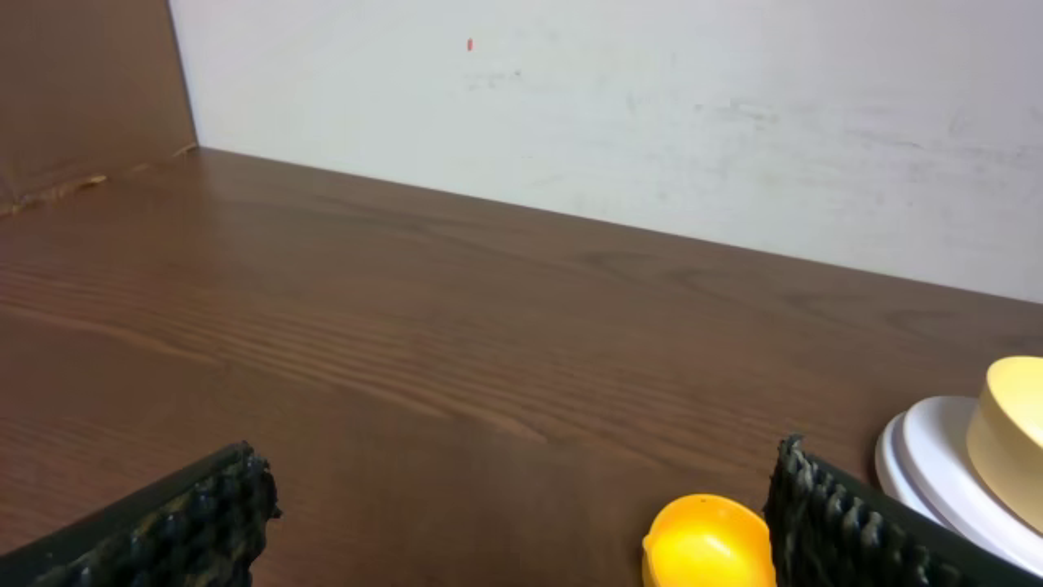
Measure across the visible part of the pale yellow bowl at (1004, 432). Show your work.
True size ≈ 7.8 cm
Opposite edges: (1004, 359), (1004, 503)
Size in the image = 503 − 359 = 144 px
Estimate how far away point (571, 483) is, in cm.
29.4
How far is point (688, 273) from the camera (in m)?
0.523
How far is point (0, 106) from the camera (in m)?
0.454
